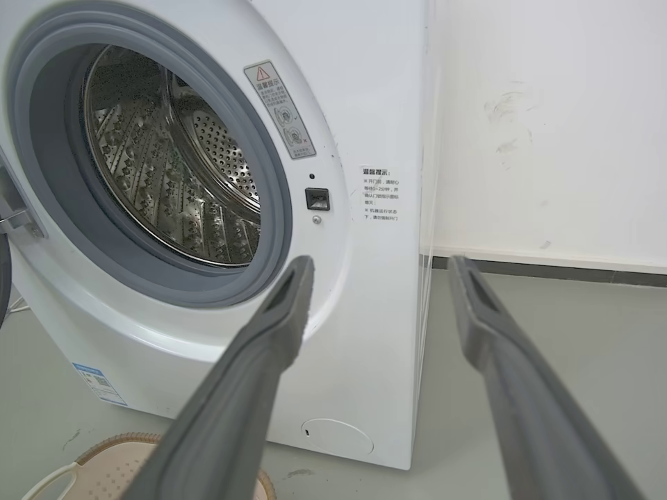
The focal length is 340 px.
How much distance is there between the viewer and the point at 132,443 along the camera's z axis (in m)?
0.513

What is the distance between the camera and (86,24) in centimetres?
30.8

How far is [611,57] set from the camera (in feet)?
1.974

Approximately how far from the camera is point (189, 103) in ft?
2.356

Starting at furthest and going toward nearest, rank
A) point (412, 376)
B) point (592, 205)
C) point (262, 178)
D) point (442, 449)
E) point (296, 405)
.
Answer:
point (592, 205) → point (442, 449) → point (296, 405) → point (412, 376) → point (262, 178)

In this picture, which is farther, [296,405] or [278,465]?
[278,465]

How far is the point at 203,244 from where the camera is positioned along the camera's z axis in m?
0.585

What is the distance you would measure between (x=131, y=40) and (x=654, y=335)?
1051mm

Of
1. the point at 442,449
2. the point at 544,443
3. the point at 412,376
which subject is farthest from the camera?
the point at 442,449

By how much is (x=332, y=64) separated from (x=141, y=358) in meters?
0.528

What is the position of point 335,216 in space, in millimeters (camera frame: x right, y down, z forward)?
(3, -33, 334)

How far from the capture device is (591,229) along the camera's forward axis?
793 millimetres

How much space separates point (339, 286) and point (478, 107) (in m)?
0.617

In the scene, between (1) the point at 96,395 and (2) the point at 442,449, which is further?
(1) the point at 96,395

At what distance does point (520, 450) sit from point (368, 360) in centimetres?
35.7

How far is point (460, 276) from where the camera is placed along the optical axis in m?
0.098

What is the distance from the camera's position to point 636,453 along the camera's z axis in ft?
1.668

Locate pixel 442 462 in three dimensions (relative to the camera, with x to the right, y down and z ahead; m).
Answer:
(0.182, 0.359, 0.557)

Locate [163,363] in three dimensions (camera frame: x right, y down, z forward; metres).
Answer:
(-0.256, 0.172, 0.551)

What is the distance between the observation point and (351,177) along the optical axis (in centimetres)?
28.7

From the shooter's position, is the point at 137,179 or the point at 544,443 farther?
the point at 137,179

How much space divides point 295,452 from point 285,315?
622 millimetres

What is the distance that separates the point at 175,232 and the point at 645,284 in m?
1.122
